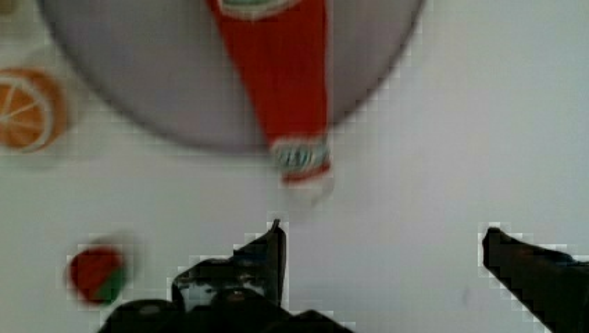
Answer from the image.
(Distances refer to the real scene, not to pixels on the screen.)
| the spot at [138, 63] ↔ the spot at [211, 235] distance | 12.6 centimeters. |
| the spot at [500, 314] z distance from camera | 26.8 centimeters. |
| point-to-point distance the spot at [74, 211]–the spot at [103, 172] | 3.2 centimeters. |
| the spot at [211, 235] camera range | 28.4 centimeters. |
